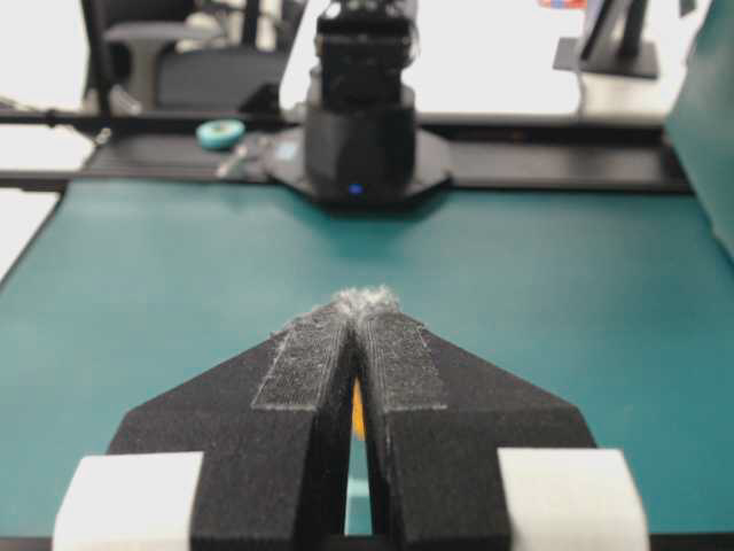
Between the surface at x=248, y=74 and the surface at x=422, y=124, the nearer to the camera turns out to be the surface at x=422, y=124.
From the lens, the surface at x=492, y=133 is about 34.3 in away.
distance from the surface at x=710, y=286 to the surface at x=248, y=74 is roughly 51.8 in
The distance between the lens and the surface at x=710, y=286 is 25.0 in.
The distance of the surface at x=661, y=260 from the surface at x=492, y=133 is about 11.0 in.
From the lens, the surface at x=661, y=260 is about 26.5 in away.
